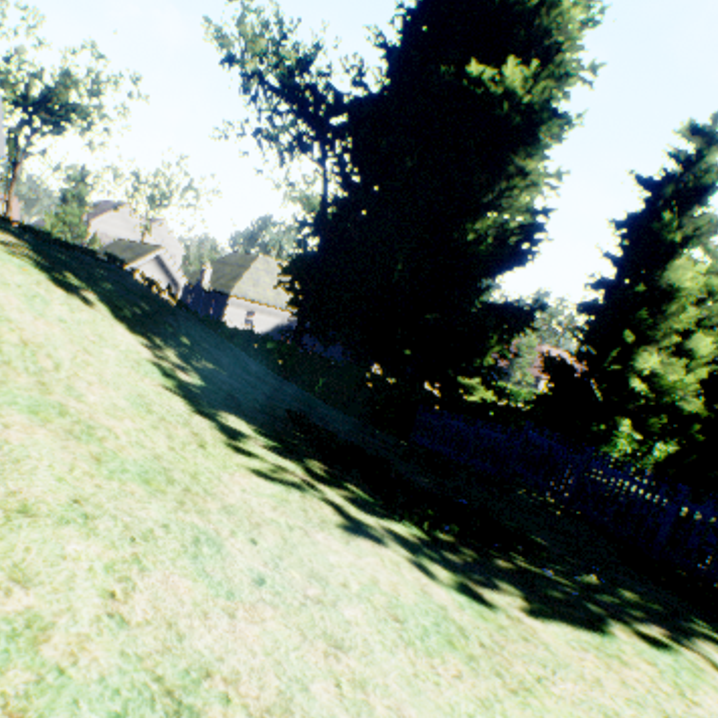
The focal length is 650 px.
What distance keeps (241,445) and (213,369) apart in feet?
9.34

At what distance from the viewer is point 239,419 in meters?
6.32

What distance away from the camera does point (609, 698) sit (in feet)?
11.6

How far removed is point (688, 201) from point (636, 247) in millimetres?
2732

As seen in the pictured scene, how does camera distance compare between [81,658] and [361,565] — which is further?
[361,565]

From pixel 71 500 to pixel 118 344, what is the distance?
3787 millimetres

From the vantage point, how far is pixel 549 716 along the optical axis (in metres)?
3.05

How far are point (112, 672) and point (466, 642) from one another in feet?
7.00

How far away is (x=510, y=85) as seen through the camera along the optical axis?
1217 inches

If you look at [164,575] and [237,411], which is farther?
[237,411]

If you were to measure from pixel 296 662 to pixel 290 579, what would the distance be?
2.39ft

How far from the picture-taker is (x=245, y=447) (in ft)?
17.6

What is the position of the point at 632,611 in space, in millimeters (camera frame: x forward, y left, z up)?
(5413, -2168, -2077)

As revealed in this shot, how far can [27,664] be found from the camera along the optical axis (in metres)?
1.82

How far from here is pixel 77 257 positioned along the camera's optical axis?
9702 mm

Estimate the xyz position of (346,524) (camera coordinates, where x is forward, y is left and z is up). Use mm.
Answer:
(4405, 97, -1160)

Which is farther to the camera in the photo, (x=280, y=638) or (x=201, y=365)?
(x=201, y=365)

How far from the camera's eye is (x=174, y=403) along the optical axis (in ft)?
18.8

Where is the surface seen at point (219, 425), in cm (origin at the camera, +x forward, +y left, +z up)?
(571, 128, -61)

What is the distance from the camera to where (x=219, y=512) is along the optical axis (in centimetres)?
372

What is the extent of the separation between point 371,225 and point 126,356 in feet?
90.7

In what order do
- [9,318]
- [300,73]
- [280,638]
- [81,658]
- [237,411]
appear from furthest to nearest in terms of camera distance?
[300,73]
[237,411]
[9,318]
[280,638]
[81,658]

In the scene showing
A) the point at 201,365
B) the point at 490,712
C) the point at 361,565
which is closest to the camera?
the point at 490,712
